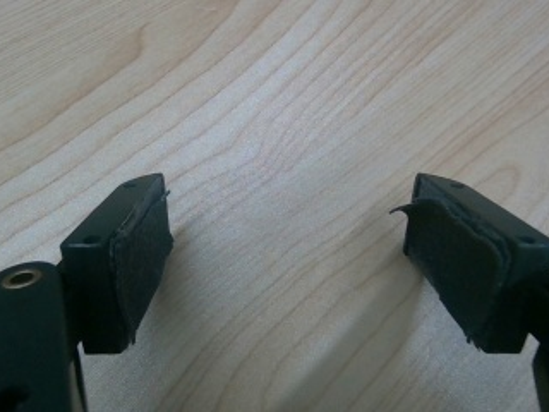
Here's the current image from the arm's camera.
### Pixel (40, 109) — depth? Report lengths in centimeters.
approximately 12.5 cm

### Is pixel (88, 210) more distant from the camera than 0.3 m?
no

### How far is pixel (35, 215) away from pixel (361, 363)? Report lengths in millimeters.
approximately 100 mm

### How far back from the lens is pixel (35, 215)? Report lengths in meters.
approximately 0.107 m

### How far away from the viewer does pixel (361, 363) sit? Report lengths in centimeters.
approximately 9.3 cm

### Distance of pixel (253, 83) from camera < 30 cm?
yes

